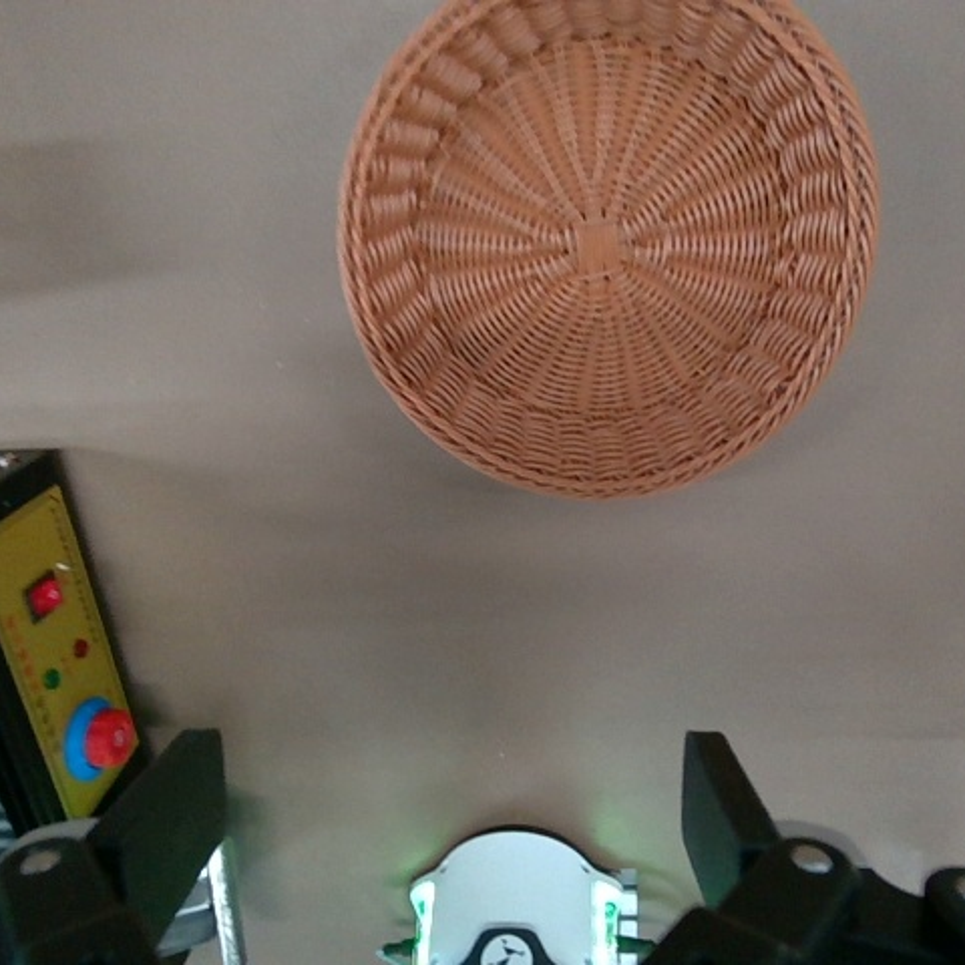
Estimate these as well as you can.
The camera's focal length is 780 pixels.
1. Is the gripper going to be short of the basket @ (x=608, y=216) even after moving 60 centimeters in the direction it points?
[a] No
[b] Yes
a
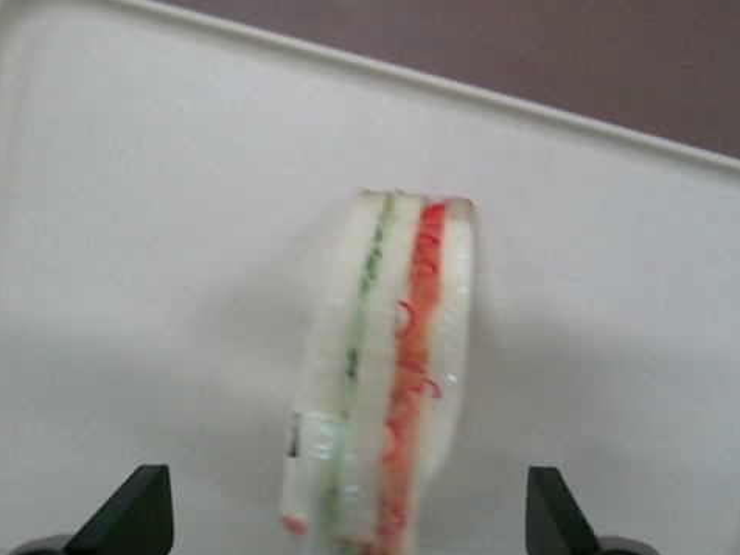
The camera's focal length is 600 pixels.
2. Is the gripper going to be short of the tray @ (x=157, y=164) even after moving 20 centimeters in the direction it points?
[a] No
[b] Yes
a
